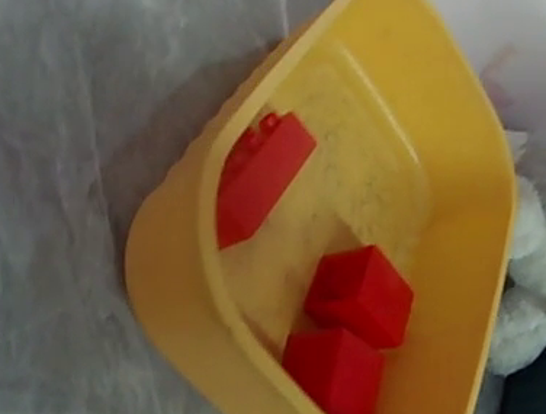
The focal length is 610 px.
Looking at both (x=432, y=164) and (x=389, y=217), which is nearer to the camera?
(x=389, y=217)

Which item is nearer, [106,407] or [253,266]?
[106,407]

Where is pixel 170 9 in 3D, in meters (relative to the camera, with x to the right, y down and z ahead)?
(-0.049, -0.093, 0.274)

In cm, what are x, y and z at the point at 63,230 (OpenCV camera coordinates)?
(-7.4, 0.7, 20.7)

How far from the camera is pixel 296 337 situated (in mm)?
258

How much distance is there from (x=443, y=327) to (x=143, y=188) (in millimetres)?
163

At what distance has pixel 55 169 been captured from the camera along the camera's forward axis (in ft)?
0.693

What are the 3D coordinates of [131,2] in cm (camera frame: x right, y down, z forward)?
(-6.4, -9.2, 25.7)

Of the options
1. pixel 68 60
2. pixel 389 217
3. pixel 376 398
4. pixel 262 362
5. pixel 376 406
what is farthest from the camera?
pixel 389 217

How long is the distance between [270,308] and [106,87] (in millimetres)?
117

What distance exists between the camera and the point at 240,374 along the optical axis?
7.34 inches

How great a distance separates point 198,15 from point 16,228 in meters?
0.144

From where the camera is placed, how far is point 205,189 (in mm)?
172

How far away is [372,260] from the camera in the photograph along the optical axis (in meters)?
0.269

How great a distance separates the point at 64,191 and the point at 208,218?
0.233 feet

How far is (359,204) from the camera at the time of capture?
0.332 m

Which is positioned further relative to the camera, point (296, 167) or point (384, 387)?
point (384, 387)

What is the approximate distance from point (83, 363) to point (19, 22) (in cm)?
13.0

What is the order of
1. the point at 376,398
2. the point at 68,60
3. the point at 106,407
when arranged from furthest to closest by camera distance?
1. the point at 376,398
2. the point at 68,60
3. the point at 106,407

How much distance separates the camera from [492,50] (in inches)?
18.15

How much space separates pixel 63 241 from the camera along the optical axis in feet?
0.674

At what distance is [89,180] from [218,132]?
0.065 m

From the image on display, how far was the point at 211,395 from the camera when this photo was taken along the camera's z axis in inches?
8.52
